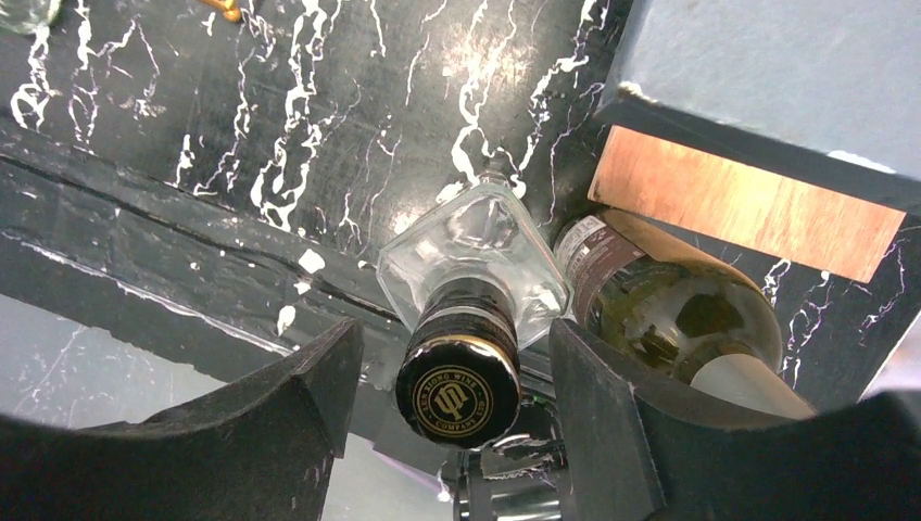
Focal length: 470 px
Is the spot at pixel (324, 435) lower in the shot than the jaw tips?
Yes.

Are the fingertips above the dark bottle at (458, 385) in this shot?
Yes.

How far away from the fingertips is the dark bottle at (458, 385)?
Approximately 4.2 cm.

